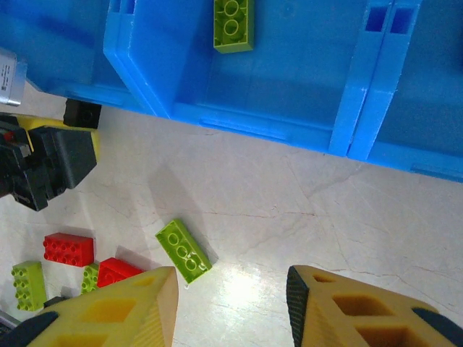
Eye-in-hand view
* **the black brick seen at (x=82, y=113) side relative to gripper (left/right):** left
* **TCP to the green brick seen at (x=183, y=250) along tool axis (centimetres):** 16.9
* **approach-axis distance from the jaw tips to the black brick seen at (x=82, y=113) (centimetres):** 23.9
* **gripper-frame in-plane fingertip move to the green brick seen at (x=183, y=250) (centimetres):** 5.0 to the left and 13.5 down
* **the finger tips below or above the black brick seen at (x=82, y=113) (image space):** below
